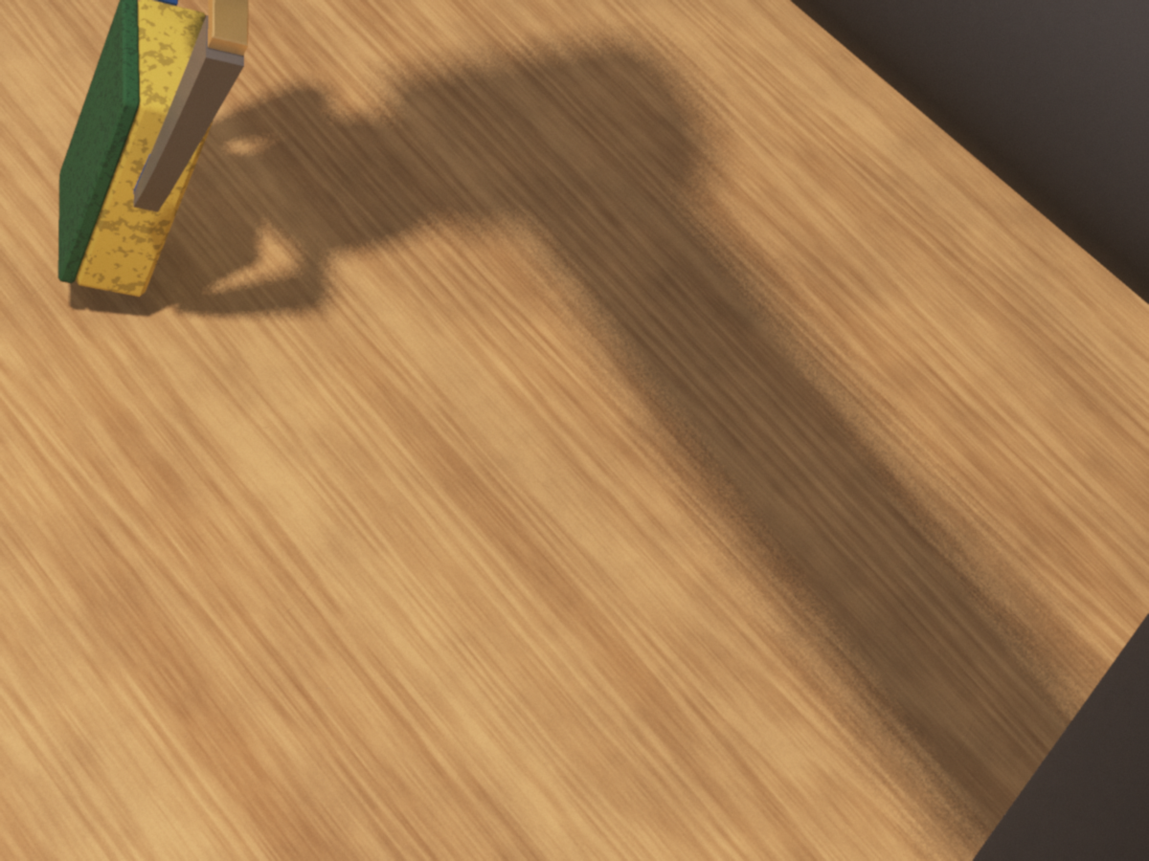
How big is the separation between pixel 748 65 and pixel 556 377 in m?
0.225

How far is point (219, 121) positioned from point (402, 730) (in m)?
0.304

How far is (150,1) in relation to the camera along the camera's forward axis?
897 millimetres

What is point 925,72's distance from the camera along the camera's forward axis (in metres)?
0.441

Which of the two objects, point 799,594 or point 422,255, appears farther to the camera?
point 422,255

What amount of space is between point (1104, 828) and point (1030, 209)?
0.697m

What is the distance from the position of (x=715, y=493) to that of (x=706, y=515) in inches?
0.48

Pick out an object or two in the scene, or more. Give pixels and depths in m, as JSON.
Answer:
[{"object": "sponge", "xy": [123, 148], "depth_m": 0.872}]

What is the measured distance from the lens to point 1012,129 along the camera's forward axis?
0.418m

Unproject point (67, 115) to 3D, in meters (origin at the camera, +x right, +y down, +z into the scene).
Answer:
(-0.206, -0.128, 1.006)

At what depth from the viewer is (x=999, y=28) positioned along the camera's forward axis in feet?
1.372

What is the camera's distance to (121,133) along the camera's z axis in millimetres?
866

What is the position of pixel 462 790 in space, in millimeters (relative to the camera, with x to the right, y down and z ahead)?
(-37, 121, 832)

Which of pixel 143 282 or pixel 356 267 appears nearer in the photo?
pixel 143 282

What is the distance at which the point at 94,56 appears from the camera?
3.386 ft

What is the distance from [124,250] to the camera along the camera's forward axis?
0.908 m

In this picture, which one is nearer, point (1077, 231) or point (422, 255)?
point (1077, 231)

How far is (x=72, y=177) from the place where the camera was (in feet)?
3.037
